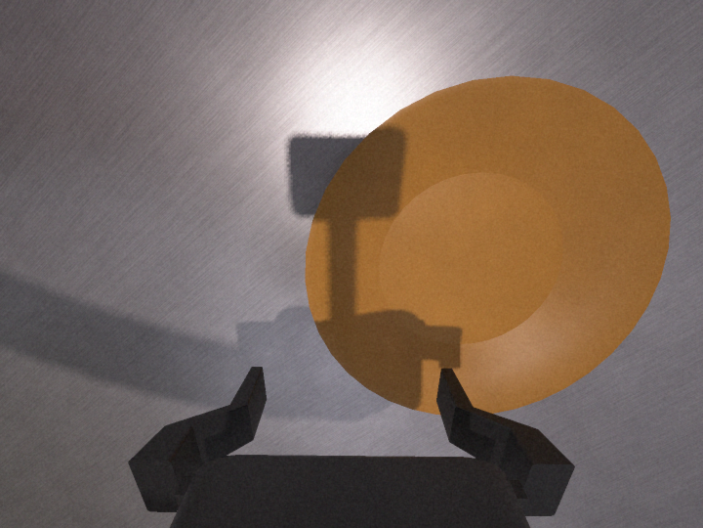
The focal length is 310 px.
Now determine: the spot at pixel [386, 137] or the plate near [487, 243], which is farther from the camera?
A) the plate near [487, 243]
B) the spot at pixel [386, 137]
A)
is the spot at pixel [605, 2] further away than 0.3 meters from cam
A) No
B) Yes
A)
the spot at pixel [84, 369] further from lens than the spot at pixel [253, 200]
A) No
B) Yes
B)
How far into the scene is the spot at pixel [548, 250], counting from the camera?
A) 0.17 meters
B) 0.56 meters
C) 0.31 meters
A)
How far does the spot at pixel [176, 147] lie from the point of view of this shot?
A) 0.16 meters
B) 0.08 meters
A)
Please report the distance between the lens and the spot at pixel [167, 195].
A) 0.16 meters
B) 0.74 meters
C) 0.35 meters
A)
